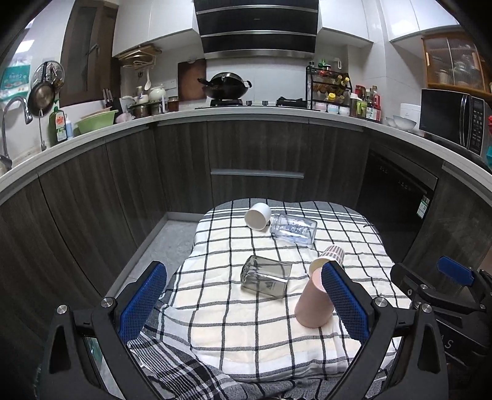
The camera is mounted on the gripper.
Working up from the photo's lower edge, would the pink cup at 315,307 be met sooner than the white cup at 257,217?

yes

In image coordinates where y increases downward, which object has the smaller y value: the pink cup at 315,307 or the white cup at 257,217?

the white cup

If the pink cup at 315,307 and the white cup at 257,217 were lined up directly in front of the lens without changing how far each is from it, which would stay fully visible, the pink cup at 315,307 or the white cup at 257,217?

the pink cup

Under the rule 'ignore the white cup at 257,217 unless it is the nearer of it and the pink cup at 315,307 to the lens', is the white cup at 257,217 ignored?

yes

